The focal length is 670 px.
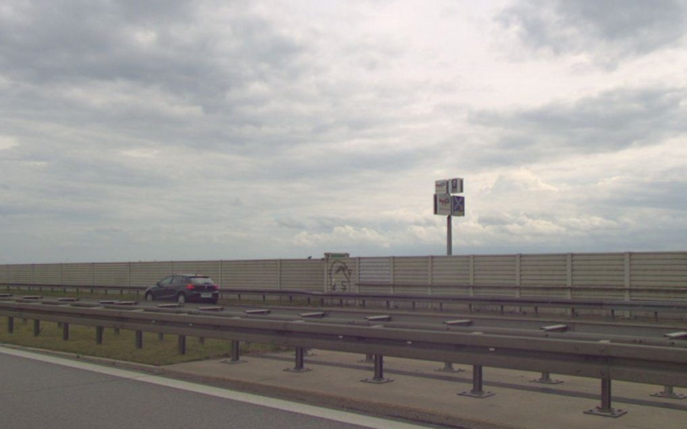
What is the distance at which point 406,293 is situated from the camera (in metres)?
27.7

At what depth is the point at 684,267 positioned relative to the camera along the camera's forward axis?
20361 millimetres

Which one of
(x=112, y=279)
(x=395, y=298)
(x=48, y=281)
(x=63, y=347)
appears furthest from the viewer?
(x=48, y=281)

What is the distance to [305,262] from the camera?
3347cm

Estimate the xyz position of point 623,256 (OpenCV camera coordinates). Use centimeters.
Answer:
(917, 134, 2167)

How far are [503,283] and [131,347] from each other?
638 inches

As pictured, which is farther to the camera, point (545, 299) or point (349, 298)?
point (349, 298)

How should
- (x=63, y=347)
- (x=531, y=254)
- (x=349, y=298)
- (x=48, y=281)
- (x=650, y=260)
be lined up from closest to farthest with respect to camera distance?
(x=63, y=347) < (x=650, y=260) < (x=531, y=254) < (x=349, y=298) < (x=48, y=281)

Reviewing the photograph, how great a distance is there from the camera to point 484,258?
25.4m

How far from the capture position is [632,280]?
70.2 feet

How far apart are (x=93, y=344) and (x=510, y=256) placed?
16.4 meters

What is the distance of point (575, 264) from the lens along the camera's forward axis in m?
22.8

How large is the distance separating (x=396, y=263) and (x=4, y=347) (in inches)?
704

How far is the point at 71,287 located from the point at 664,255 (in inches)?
1659

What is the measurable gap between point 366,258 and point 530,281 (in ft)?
26.2

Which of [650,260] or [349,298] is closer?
[650,260]

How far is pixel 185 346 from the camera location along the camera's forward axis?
38.7ft

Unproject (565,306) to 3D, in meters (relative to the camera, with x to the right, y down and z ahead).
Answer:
(7.28, 2.93, 21.61)

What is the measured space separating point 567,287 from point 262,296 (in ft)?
51.4

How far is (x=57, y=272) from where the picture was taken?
51670 millimetres

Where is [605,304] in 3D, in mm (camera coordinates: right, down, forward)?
(8246, 2779, 20762)

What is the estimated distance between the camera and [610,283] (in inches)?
862

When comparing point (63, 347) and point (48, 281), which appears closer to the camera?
point (63, 347)
